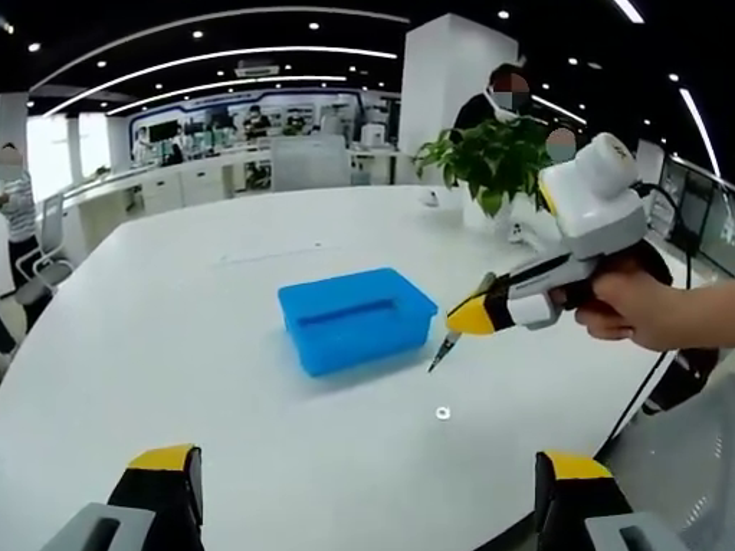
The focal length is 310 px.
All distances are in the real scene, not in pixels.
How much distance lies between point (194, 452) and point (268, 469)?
166 millimetres

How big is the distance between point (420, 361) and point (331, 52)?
16.565ft

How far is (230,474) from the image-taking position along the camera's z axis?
0.204 meters

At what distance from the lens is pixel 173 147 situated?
3667 mm

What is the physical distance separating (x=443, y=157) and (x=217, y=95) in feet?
17.487

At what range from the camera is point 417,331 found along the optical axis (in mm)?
353

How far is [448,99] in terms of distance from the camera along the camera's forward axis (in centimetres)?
246.6

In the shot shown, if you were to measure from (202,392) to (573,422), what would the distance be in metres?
0.412

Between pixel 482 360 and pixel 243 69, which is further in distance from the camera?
pixel 243 69

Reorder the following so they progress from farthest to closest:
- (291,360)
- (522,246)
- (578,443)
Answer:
(522,246) > (291,360) > (578,443)

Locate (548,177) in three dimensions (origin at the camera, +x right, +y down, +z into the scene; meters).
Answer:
(0.121, -0.068, 0.173)

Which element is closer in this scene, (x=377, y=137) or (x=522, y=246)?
(x=522, y=246)

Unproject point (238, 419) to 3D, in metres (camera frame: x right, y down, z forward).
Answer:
(-0.129, 0.139, 0.258)

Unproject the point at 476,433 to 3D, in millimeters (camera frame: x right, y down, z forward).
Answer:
(106, 150, 252)

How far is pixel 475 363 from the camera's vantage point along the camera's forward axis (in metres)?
0.342

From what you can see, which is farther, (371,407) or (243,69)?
(243,69)

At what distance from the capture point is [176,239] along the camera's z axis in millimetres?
687

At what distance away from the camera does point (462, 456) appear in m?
0.230

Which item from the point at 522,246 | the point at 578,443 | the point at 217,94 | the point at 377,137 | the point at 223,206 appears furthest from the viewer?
the point at 217,94

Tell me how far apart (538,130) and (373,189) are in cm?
67.0

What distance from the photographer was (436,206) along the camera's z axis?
0.966m

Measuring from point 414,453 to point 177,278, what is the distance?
1.678 ft

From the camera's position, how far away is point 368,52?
12.497ft
